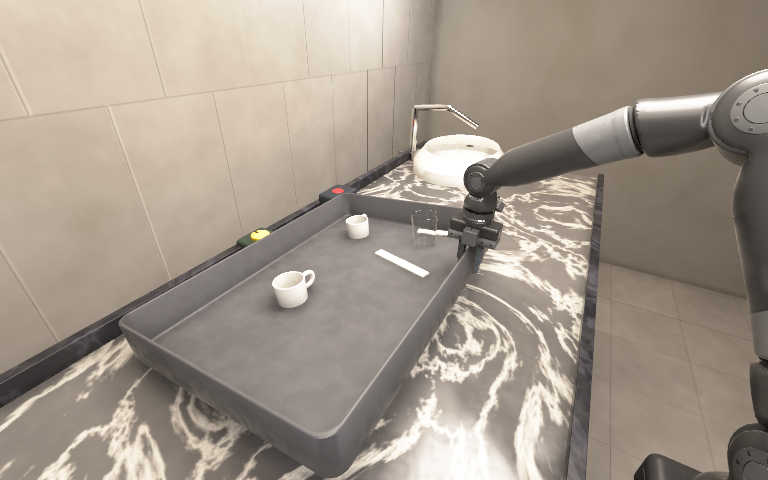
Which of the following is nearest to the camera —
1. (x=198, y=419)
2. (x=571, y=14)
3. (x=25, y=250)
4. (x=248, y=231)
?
(x=198, y=419)

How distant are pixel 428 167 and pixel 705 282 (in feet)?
7.042

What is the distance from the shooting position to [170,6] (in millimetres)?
977

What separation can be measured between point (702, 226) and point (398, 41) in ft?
7.158

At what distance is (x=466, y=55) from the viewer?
242.3 cm

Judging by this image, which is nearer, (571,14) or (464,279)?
(464,279)

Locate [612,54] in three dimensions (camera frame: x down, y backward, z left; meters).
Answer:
(-1.074, -2.043, -1.323)

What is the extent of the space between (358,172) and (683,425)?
6.369 feet

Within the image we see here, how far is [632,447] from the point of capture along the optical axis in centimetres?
142.0

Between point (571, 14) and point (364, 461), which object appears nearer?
point (364, 461)

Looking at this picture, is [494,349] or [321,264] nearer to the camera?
[494,349]

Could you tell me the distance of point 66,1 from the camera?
792 millimetres

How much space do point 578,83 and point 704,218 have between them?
3.718ft

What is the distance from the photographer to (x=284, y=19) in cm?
132.3

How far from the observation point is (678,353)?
1849 mm

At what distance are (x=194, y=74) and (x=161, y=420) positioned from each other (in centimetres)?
97.2

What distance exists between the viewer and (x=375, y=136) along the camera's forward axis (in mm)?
2133

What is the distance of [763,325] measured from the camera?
40.6cm

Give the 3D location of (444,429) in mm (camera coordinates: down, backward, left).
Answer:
(316, -590, -101)

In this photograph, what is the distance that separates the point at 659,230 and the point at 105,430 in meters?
2.875

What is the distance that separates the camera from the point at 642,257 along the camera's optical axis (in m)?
2.434

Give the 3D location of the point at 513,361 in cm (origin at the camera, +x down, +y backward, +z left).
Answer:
(24.6, -71.5, -26.2)

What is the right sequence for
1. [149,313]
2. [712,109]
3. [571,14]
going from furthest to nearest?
[571,14] > [149,313] > [712,109]
